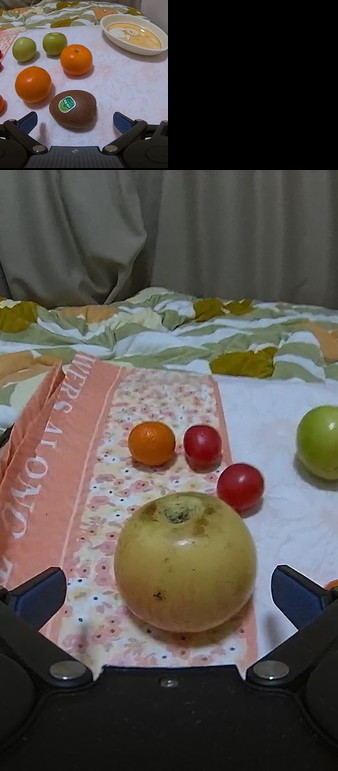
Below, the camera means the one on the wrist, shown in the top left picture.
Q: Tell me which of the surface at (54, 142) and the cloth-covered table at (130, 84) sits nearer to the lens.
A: surface at (54, 142)
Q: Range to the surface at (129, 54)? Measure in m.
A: 0.260
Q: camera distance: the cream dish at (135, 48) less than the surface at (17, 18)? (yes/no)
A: Yes.
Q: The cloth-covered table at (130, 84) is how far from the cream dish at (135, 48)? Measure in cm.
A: 8.0
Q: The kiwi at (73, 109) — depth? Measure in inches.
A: 5.5
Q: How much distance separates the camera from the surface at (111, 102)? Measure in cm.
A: 18.7
